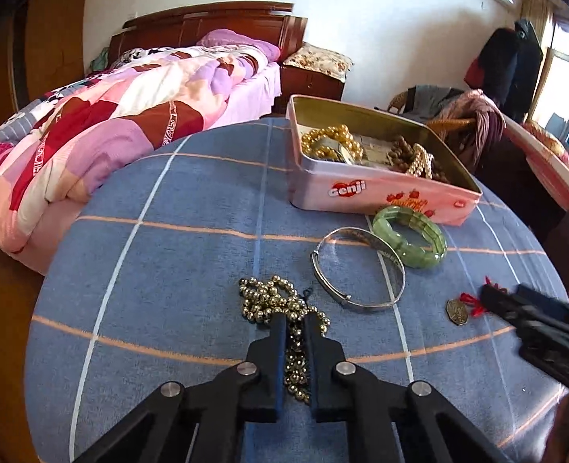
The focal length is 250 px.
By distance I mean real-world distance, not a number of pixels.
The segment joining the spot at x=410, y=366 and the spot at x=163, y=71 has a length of ninety-five centimetres.
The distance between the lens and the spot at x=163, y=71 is sixty-four centimetres.
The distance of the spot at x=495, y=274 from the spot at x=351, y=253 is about seventeen centimetres.
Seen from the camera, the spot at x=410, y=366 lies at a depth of twelve centimetres.
